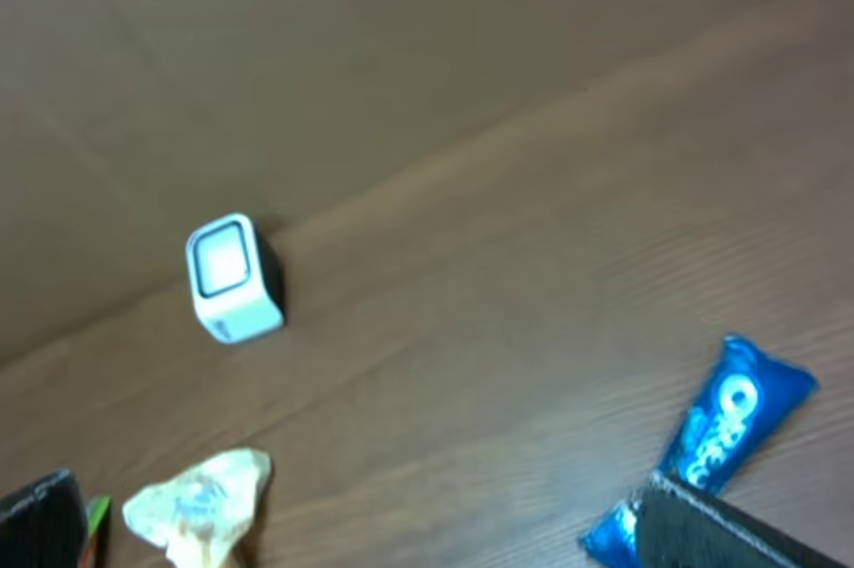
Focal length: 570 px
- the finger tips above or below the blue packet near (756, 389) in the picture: Below.
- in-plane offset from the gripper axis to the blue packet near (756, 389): Right: 26.4 centimetres / down: 14.4 centimetres.
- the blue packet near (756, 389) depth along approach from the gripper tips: 24.7 centimetres.
